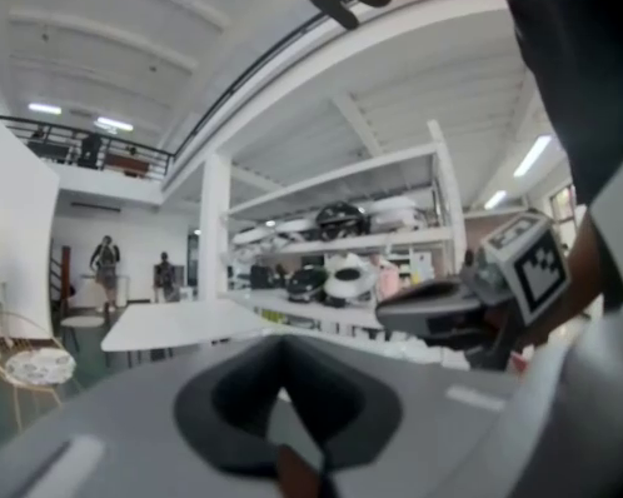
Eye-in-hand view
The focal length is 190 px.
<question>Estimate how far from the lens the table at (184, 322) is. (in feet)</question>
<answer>2.4ft from the camera.</answer>
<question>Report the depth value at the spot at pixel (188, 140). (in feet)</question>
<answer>9.9ft from the camera.</answer>
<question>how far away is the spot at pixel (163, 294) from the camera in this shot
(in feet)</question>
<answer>Estimated at 12.9ft.</answer>
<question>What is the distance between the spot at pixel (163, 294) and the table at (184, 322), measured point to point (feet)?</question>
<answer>Roughly 15.1ft in a straight line.</answer>
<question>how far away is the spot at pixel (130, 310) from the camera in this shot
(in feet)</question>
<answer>Its depth is about 2.5ft.</answer>
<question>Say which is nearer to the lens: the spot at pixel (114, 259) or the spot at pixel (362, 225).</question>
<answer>It's the spot at pixel (362, 225).</answer>
